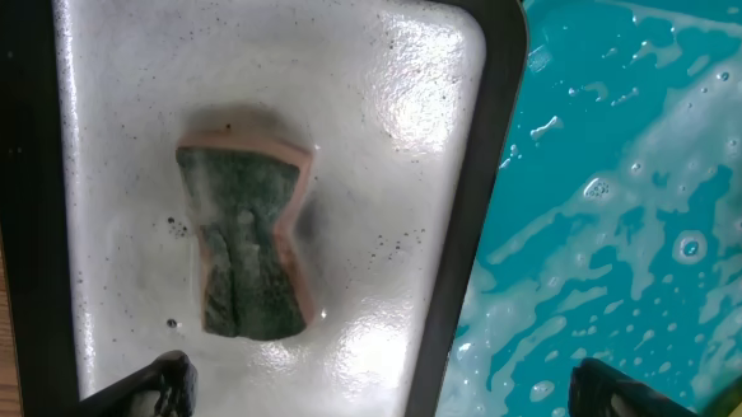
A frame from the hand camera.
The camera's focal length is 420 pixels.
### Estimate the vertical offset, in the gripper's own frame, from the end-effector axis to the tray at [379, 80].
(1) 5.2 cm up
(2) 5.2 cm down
1

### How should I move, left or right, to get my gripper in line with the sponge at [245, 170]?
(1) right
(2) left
2

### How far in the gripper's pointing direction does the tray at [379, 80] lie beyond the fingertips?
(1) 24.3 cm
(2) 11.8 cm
2

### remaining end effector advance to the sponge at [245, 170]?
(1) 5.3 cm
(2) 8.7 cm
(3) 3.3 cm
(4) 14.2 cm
2

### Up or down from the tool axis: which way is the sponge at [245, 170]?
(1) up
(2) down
1

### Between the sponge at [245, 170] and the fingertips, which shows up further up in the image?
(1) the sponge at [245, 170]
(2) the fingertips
1

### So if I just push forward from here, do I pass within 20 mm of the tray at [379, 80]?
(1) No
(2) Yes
1

